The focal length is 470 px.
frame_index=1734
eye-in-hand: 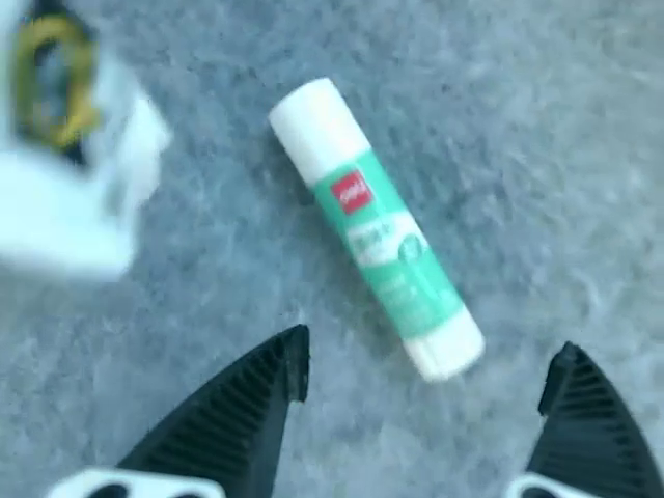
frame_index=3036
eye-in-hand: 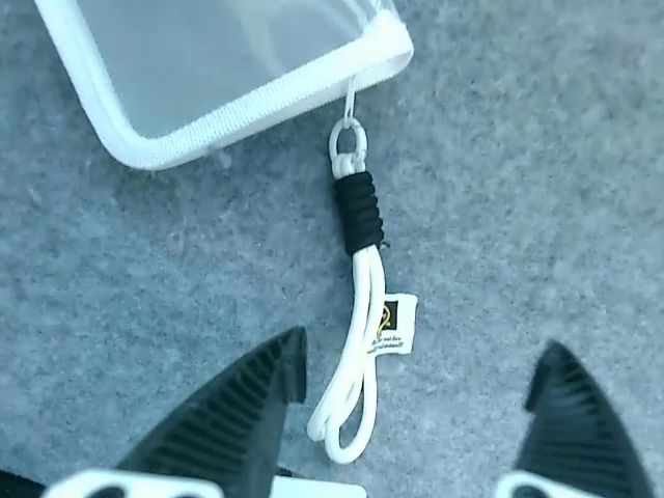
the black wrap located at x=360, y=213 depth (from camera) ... 7.6 inches
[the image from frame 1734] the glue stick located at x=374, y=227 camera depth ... 5.0 inches
